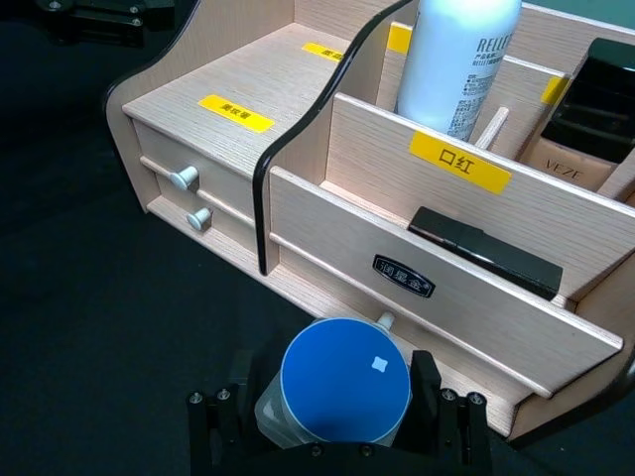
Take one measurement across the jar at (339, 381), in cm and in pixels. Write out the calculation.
Actual size ≈ 6.2 cm
Endpoints: (269, 384), (410, 379)
Apparent size = √((410 - 269)² + (384 - 379)²) = 141 px
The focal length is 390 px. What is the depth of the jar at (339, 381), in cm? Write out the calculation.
Distance from the camera = focal length · actual size / apparent size = 390 · 6.2 / 141 = 17.1 cm
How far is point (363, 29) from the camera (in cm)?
21.4
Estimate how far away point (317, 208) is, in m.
0.185
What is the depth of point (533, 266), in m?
0.191
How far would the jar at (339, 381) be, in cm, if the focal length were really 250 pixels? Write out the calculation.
Distance from the camera = focal length · actual size / apparent size = 250 · 6.2 / 141 = 11.0 cm
